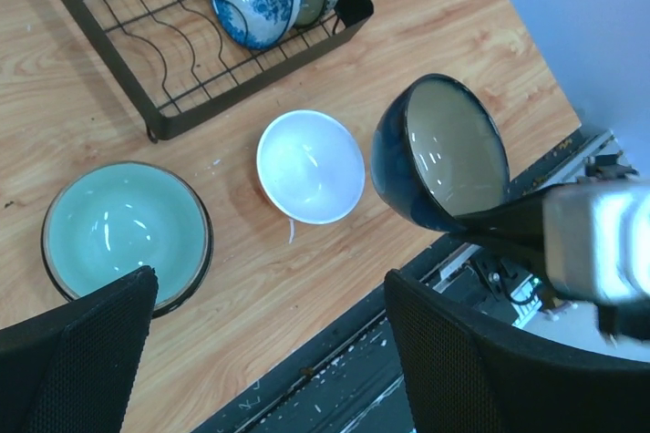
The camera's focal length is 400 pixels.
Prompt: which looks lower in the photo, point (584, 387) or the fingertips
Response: Point (584, 387)

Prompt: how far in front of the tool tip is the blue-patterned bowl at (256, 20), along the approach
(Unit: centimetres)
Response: Approximately 36.0 cm

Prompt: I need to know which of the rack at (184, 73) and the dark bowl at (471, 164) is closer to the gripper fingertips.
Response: The dark bowl

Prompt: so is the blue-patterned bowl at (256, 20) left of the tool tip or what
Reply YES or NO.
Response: YES

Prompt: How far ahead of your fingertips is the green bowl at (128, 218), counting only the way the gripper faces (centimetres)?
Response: Approximately 13.5 cm

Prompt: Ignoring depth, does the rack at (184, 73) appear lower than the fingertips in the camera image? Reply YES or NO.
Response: NO

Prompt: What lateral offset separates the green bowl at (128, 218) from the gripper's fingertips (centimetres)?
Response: Left: 12.4 cm

